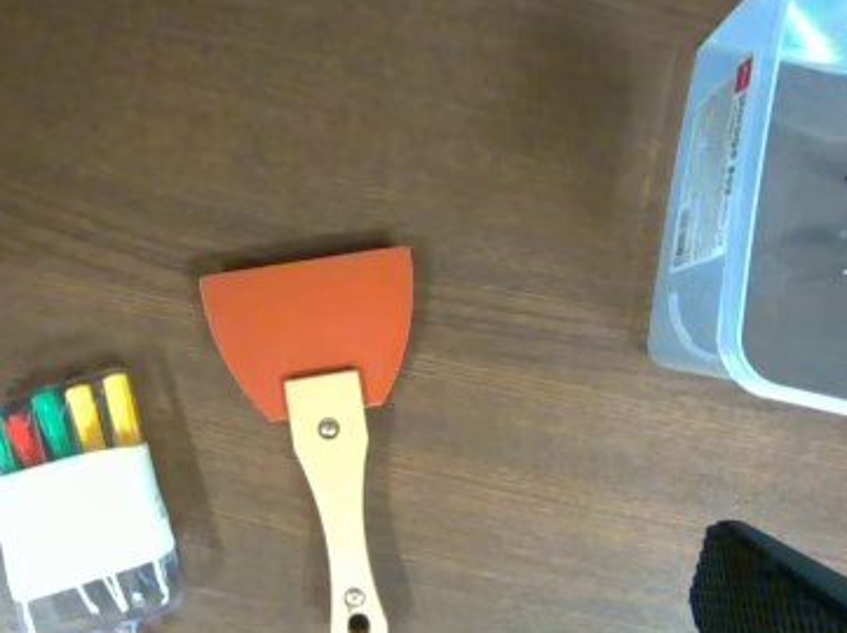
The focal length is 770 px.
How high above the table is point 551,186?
0 mm
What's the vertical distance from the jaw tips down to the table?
266 mm
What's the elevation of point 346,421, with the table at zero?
17 mm
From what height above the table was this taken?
365 mm
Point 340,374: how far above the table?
17 mm
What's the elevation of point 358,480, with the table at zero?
16 mm
